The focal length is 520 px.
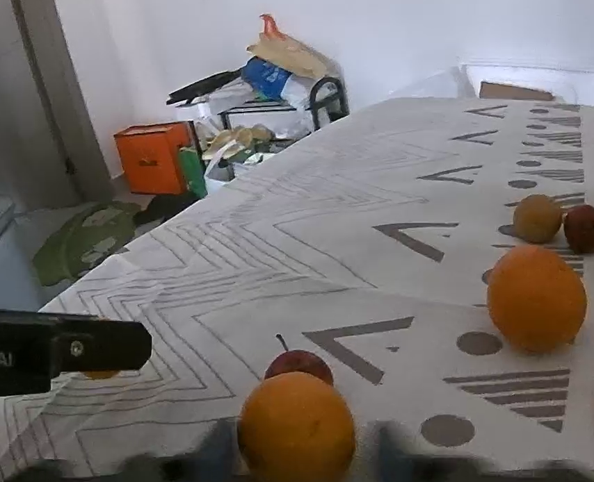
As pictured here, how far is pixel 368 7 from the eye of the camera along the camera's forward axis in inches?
68.69

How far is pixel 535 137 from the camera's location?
1.294 feet

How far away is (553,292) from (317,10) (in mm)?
1907

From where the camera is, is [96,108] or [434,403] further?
[96,108]

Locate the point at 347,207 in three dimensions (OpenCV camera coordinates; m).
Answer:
(0.032, -0.022, 0.331)

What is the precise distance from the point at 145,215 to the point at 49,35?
1.136m

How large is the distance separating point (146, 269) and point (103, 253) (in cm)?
200.4

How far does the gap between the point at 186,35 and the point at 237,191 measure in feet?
6.911

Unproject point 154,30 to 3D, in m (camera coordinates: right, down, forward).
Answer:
(-0.685, -1.038, 2.319)

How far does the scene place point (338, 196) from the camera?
1.135 ft

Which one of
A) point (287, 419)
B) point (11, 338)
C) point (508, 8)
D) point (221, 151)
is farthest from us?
point (221, 151)

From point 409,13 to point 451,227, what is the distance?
1.635 meters

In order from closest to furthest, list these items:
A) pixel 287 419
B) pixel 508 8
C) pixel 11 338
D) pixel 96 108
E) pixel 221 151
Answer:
pixel 11 338 < pixel 287 419 < pixel 508 8 < pixel 221 151 < pixel 96 108

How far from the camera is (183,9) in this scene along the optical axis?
2.169 meters

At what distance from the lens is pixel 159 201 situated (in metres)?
2.498

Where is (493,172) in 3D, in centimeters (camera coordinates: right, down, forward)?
(13.2, -4.9, 33.5)

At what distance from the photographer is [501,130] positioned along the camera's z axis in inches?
16.56

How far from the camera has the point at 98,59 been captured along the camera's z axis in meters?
2.505

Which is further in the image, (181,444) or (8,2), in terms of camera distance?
(8,2)

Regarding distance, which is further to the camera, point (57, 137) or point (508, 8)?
point (57, 137)

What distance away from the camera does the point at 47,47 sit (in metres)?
2.405

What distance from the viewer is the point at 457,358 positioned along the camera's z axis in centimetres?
19.9

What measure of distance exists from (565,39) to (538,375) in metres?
1.631
